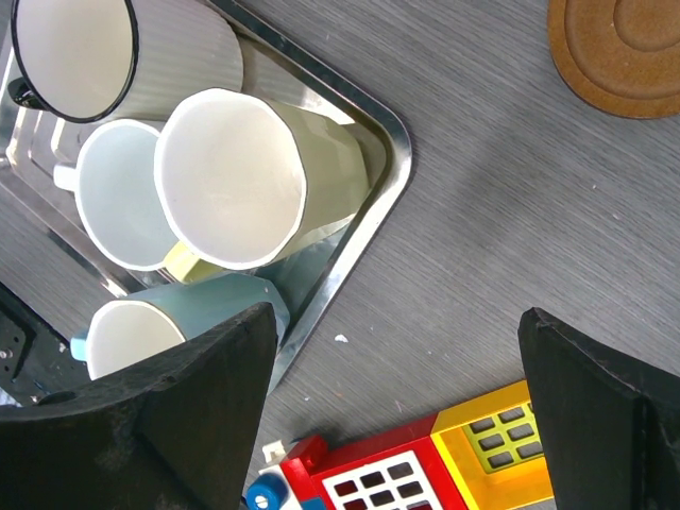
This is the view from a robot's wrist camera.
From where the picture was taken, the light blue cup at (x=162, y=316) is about 244 millimetres away.
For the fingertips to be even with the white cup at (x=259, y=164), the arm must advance 121 millimetres.
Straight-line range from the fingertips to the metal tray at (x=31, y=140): 431 millimetres.
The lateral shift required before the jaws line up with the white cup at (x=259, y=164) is 77 millimetres to the left.
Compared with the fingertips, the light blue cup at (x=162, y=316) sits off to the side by 127 millimetres to the left.
